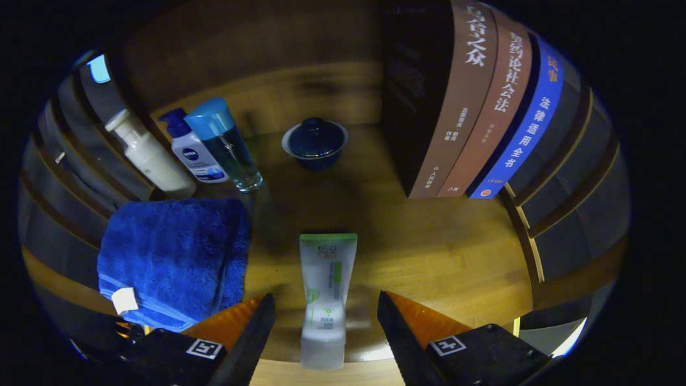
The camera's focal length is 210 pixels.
(1) Work out how far the wooden countertop at (444, 251) is from the camera's viewpoint. No need to be exact. Say it as you would aloud.
Solution: Eight inches
(2) How far from the camera would you say pixel (336, 254) is? No need to be exact. Say it as you would aloud.
Solution: Seven inches
(3) Depth of pixel (402, 304) from the viewer? No need to be exact. Say it as you would aloud.
Solution: Four inches
(4) Tell me how far into the scene pixel (468, 224) sits, measured from the camera. No need to be exact. Say it as you would aloud.
Solution: Eight inches
(5) In this picture, how far from the camera is pixel (282, 180)? No need to be exact. Say it as you would aloud.
Solution: Ten inches
(6) Check if pixel (301, 207) is closer to camera than pixel (319, 279). (yes/no)
Solution: No
